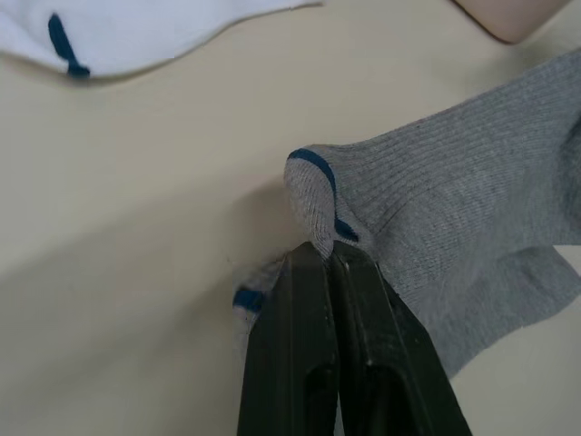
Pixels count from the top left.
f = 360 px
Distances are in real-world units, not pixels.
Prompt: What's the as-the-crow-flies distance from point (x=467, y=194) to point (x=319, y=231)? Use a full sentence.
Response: In the real scene, point (x=467, y=194) and point (x=319, y=231) are separated by 6.2cm, point to point.

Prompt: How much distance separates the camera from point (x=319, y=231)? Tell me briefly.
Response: The camera is separated from point (x=319, y=231) by 8.8cm.

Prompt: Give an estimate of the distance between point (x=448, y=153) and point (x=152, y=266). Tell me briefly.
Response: Straight-line distance, point (x=448, y=153) to point (x=152, y=266): 11.2cm.

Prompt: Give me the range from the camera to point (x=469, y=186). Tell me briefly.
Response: The estimated depth of point (x=469, y=186) from the camera is 12.1cm.

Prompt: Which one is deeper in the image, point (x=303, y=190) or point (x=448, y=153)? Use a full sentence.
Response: When point (x=448, y=153) and point (x=303, y=190) are compared by camera distance, the farther is point (x=448, y=153).

